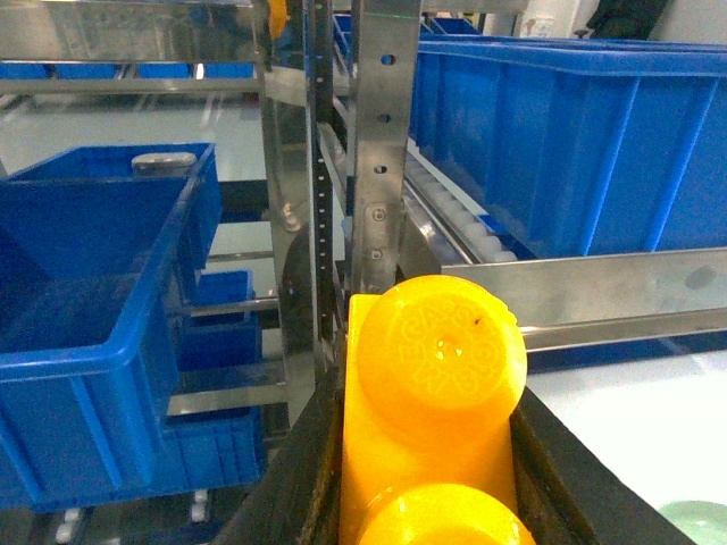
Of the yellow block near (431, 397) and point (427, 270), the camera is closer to the yellow block near (431, 397).
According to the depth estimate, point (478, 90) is 51.8cm from the camera.
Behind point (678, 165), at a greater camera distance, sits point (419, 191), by 29.0cm.
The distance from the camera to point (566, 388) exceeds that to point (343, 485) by 42.5cm.
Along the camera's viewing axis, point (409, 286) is 8.1cm out.
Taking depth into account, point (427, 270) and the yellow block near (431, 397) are 34.4cm apart.
